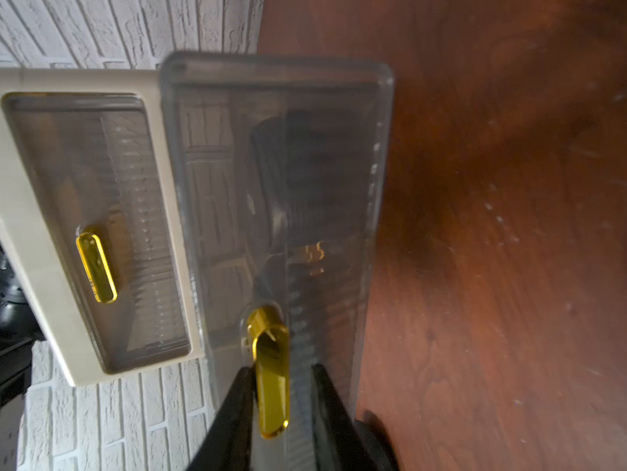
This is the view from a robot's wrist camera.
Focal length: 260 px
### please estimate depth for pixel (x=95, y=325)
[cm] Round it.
Approximately 18 centimetres.

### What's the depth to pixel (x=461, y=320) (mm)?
Approximately 164 millimetres.

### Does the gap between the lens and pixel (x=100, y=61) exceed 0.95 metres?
No.

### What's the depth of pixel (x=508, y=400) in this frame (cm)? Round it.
Approximately 15 centimetres.

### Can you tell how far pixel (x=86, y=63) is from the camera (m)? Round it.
Approximately 0.46 metres.

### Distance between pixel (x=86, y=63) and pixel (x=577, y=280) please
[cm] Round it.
Approximately 71 centimetres.

